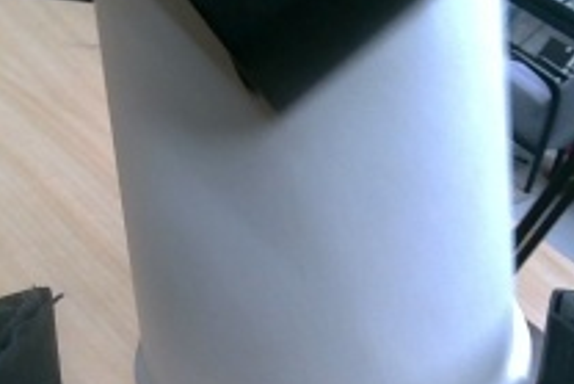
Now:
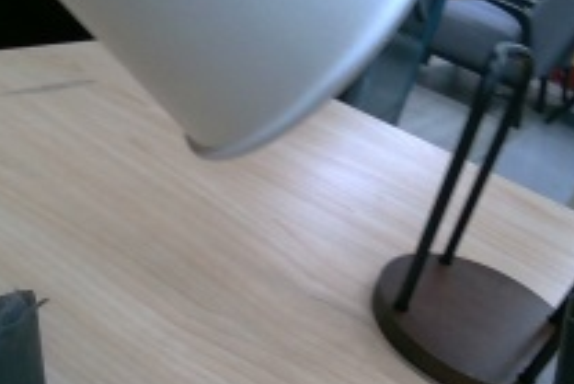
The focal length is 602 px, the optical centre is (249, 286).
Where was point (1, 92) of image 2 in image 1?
[75, 42]
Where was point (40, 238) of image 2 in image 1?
[104, 194]
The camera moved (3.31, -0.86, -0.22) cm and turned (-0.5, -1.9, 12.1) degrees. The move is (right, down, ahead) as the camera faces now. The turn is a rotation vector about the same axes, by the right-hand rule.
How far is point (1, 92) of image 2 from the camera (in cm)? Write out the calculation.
In image 1: (75, 42)
Lens distortion: small
With the camera's turn undone = (75, 42) rotated by (0.5, 1.9, -12.1) degrees = (48, 78)
Disparity in x = 48 - 1 = 47 px
Pixels from centre = 48 - 249 = -201 px
Depth = (focal length * move right - pixels from centre * move ahead) / disparity = (602 * 3.31 - (-201) * (-0.22)) / 47 = (1992.62 - 44.22) / 47 = 1948.4 / 47 = 41.5 cm
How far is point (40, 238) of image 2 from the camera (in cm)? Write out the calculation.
In image 1: (104, 194)
Lens distortion: small
With the camera's turn undone = (104, 194) rotated by (0.5, 1.9, -12.1) degrees = (108, 220)
Disparity in x = 108 - 40 = 68 px
Pixels from centre = 108 - 249 = -141 px
Depth = (focal length * move right - pixels from centre * move ahead) / disparity = (602 * 3.31 - (-141) * (-0.22)) / 68 = (1992.62 - 31.02) / 68 = 1961.6 / 68 = 28.8 cm
